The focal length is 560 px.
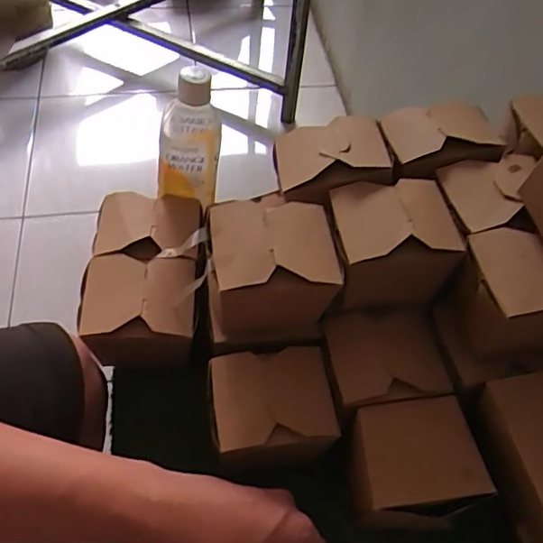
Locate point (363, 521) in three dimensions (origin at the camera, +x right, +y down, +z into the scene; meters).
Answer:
(0.078, 0.213, 0.479)

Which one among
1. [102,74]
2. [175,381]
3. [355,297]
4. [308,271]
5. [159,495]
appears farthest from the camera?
[102,74]

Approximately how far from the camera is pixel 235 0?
181.2cm

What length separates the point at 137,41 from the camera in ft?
5.07

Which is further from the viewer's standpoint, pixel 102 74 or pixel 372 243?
pixel 102 74

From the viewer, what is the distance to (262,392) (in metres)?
0.47

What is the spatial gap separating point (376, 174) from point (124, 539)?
337mm

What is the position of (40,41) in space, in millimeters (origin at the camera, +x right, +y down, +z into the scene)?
(-572, -568, 1396)

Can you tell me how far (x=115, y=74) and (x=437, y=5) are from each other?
2.953ft

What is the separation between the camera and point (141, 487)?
0.35m

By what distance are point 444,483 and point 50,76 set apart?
1659 millimetres

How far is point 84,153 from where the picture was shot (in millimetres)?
1892

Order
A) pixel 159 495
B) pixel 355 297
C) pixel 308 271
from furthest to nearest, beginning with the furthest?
pixel 355 297
pixel 308 271
pixel 159 495

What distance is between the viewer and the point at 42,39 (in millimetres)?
1428

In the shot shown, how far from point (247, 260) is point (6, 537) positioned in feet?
0.78

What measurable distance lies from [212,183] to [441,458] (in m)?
0.33

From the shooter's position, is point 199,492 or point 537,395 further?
point 537,395

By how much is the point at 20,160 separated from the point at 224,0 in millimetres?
877

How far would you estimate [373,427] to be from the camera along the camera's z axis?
1.499 feet

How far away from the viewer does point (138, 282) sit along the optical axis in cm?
50.2

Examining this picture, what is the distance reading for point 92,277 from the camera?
0.52m

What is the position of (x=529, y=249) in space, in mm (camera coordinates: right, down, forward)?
(204, -17, 447)
